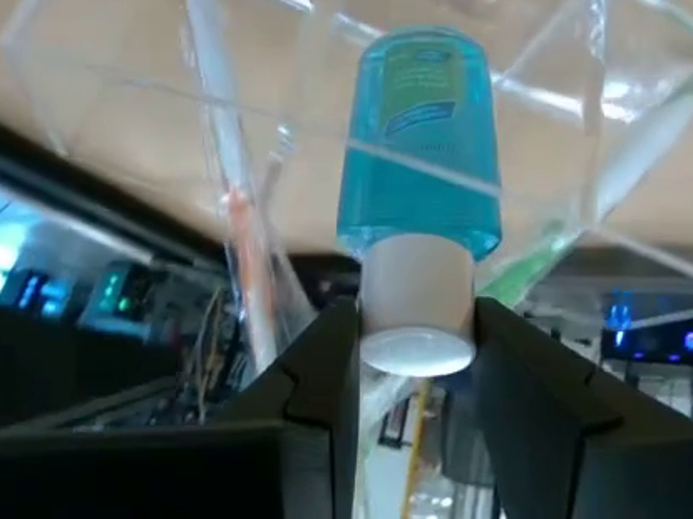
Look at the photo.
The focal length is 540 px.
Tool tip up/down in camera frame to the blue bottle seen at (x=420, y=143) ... up
